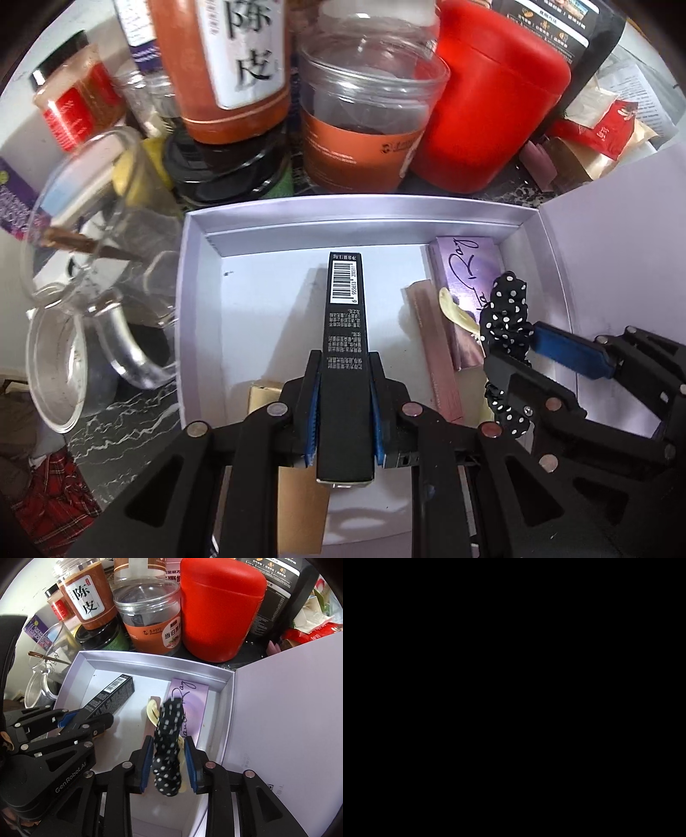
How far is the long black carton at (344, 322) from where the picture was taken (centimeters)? ~11.5 cm
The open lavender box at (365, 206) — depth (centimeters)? ~13.4 cm
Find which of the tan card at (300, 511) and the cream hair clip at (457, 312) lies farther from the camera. The cream hair clip
